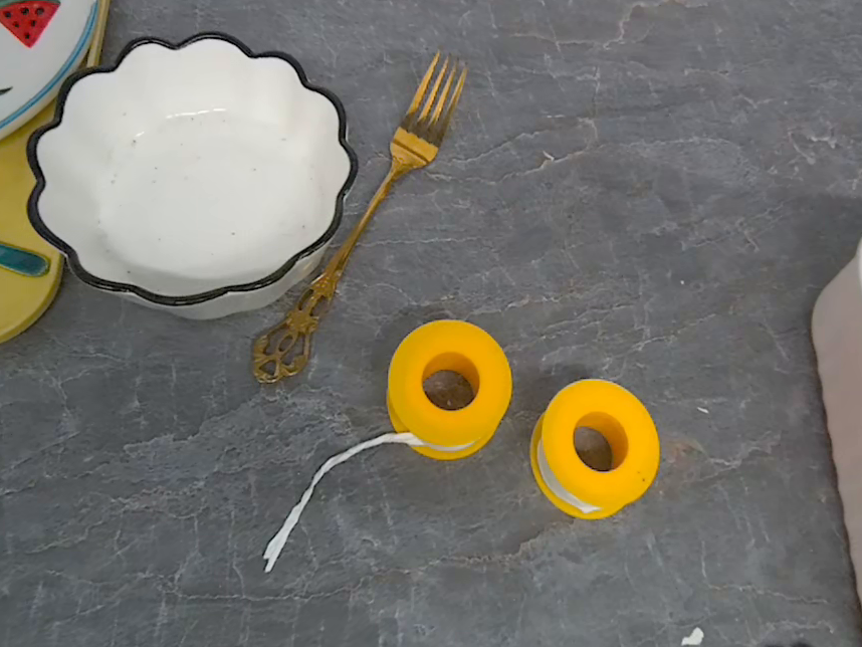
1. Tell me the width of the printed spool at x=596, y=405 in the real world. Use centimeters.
6.2 cm.
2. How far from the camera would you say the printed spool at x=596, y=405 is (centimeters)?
32.4 cm.
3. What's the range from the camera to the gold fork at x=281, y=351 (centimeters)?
32.5 cm.
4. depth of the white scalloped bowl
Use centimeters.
35.0 cm.
